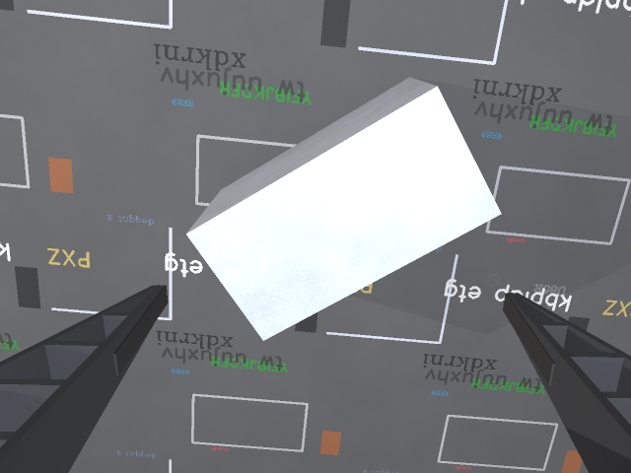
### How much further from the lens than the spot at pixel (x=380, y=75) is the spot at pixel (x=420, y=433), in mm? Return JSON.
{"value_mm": 76}

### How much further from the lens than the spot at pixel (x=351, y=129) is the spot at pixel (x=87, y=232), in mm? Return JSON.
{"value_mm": 82}

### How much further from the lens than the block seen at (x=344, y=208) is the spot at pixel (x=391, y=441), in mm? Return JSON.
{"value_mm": 133}

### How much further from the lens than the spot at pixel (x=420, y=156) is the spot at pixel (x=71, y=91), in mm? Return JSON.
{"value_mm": 71}

